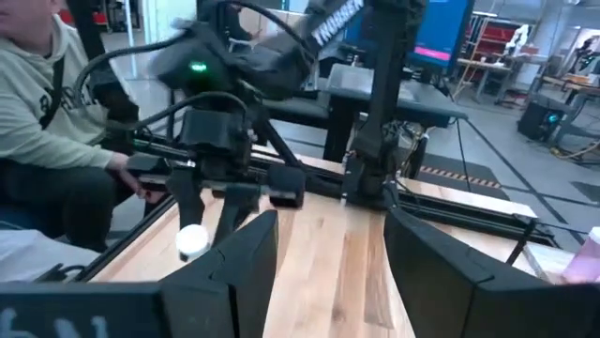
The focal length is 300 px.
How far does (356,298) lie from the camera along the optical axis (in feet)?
1.437

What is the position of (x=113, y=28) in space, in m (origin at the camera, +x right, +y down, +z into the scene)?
(-3.130, -2.314, 4.920)

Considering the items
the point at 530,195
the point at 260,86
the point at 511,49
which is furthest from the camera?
the point at 511,49

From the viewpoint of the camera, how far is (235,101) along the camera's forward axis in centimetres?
31.3

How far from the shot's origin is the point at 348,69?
52.45 inches

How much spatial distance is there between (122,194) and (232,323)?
119.0 centimetres

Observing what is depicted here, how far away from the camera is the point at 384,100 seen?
547mm

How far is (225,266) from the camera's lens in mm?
65

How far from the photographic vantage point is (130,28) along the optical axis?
14.024 ft

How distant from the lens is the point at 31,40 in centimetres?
83.6

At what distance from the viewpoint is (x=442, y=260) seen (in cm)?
6.8

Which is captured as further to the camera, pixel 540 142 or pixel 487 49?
pixel 487 49

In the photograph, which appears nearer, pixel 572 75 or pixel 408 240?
pixel 408 240

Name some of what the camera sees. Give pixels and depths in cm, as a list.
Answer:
- person (47, 112): 90.6 cm

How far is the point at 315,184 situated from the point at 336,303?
0.955 feet

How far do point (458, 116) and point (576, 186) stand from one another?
10.354ft

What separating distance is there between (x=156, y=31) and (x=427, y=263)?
4.192 meters

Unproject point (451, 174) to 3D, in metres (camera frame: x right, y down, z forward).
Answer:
(1.409, 0.042, 2.895)
